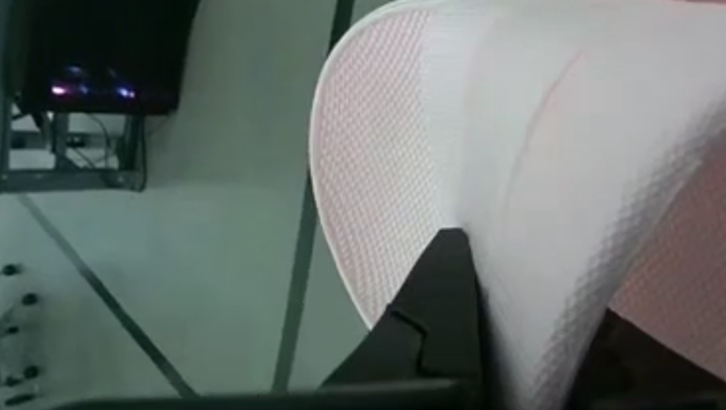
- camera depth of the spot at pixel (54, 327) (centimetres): 328.8
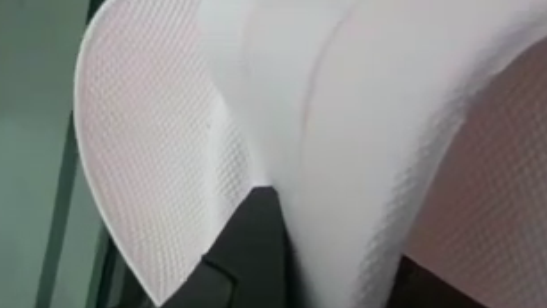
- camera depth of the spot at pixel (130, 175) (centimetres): 15.3
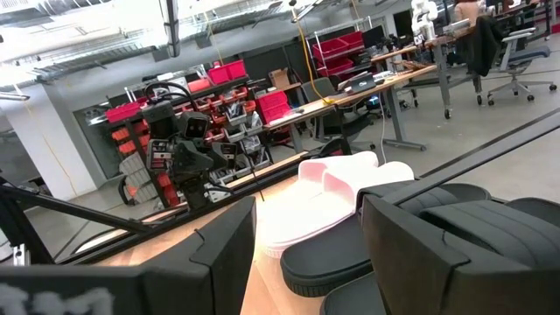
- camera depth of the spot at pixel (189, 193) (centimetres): 70.7
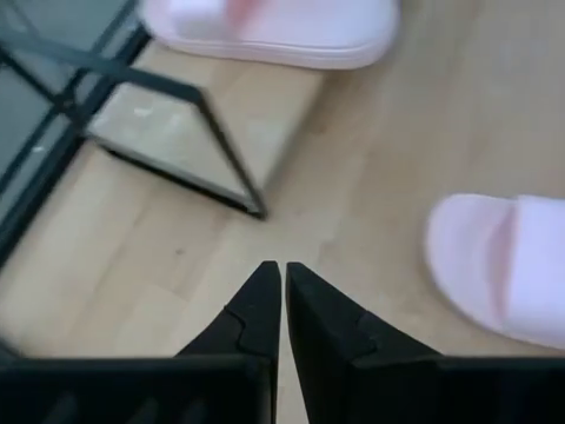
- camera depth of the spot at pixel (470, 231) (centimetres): 29.6
